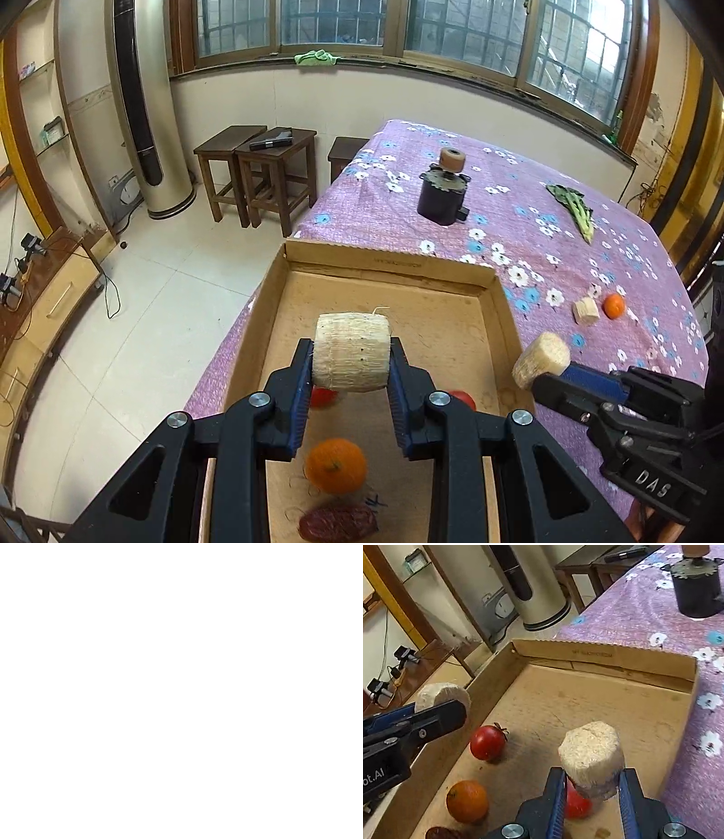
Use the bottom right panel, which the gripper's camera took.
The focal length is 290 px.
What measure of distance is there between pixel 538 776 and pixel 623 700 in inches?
3.82

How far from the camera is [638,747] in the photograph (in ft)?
0.679

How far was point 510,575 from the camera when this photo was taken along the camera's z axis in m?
1.768

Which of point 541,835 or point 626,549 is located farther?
point 626,549

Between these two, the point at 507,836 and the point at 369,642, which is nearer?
the point at 507,836

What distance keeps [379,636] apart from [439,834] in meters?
1.902

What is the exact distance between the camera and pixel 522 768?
23.7 centimetres

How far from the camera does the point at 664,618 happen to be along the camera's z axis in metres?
0.296

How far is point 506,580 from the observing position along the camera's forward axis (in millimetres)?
1825

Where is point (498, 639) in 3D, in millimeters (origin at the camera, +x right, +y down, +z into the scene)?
(-354, -402, 2200)

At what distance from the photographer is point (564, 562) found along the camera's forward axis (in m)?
1.439

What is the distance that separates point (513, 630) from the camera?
2.206 metres

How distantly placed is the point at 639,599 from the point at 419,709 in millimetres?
278

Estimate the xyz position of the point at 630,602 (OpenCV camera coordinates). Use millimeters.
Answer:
(104, -111, 331)

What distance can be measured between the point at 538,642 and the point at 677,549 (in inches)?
12.78

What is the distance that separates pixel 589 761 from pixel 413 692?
164.6 cm

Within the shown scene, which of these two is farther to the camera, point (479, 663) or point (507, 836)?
point (479, 663)

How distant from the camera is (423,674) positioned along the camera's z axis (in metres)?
1.647

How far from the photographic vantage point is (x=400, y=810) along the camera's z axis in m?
0.235

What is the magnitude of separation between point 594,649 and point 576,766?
0.163 meters

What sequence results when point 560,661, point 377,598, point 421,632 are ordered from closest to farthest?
point 560,661 → point 377,598 → point 421,632

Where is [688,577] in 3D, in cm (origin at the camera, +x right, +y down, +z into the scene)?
(14.6, -12.2, 25.4)

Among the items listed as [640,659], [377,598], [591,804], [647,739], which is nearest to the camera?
[591,804]
